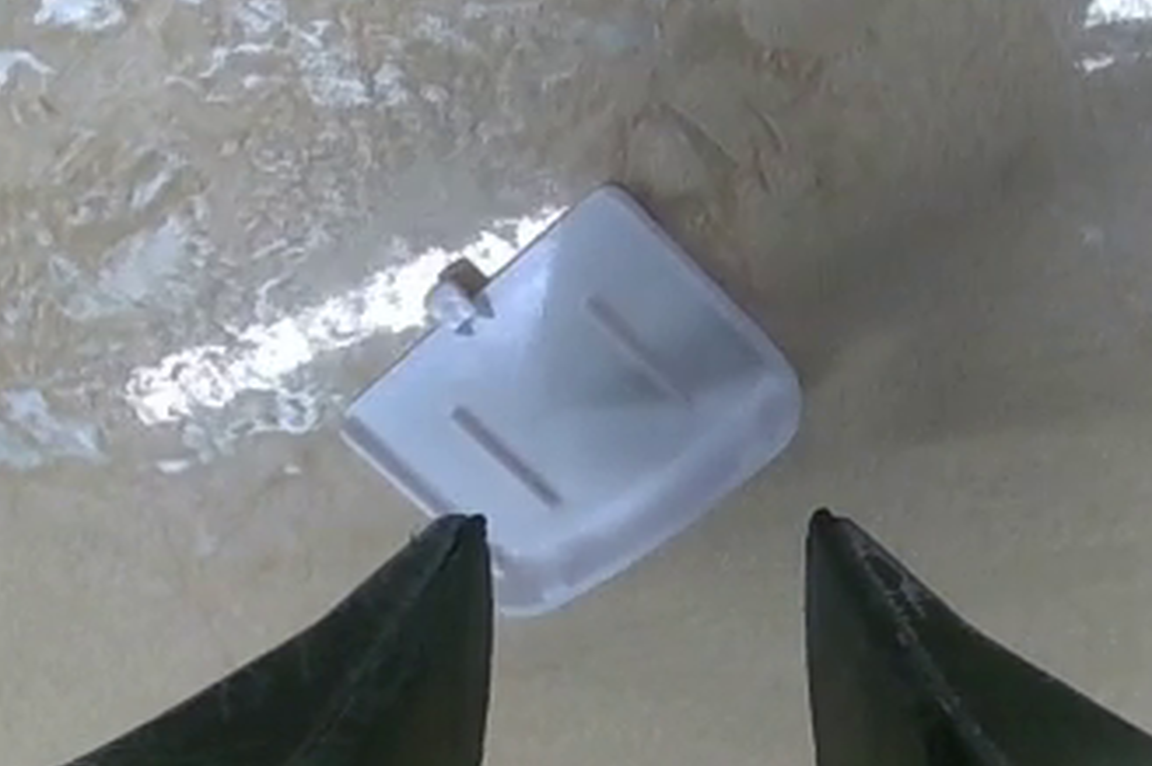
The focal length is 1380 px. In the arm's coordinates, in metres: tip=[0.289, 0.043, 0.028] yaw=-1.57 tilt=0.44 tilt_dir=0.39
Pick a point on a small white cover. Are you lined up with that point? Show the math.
Small white cover: pixel (604, 396)
Where the gripper would land: (675, 454)
Offset right in the picture: about -0.009 m
Offset up in the picture: about 0.007 m
Picture right, in the arm's axes = (cos(yaw), sin(yaw)) = (cos(-1.57), sin(-1.57)) = (0.001, -1.000)
Picture up, in the arm's axes = (-sin(yaw), cos(yaw)) = (1.000, 0.001)
Move = offset right * picture right + offset up * picture up = -0.009 * (0.001, -1.000) + 0.007 * (1.000, 0.001) = (0.007, 0.009) m
New position = tip + move = (0.289, 0.043) + (0.007, 0.009) = (0.296, 0.052) m
Length of the move = sqrt(0.007^2 + 0.009^2) = 0.011 m
Lined up (within 0.02 m)? 0.011 < 0.02, so yes
